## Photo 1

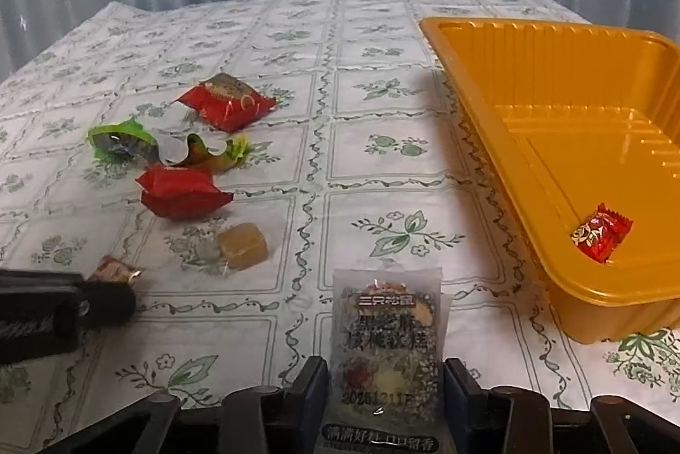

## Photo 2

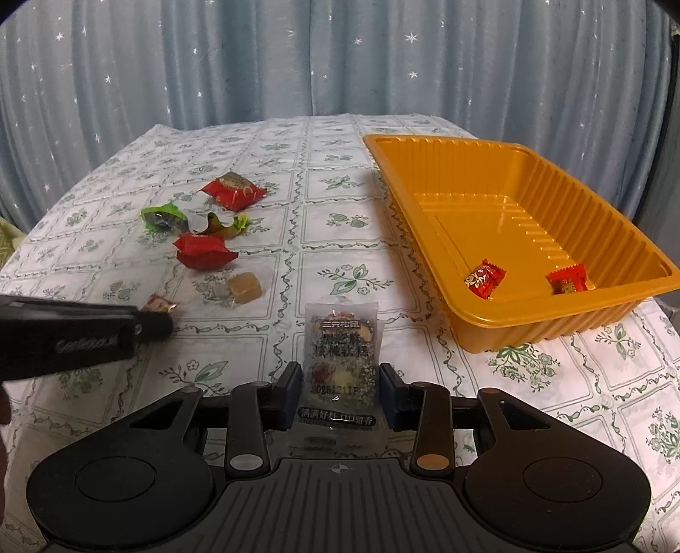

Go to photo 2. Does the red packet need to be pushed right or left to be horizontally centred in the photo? Left
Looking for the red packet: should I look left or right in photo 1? Right
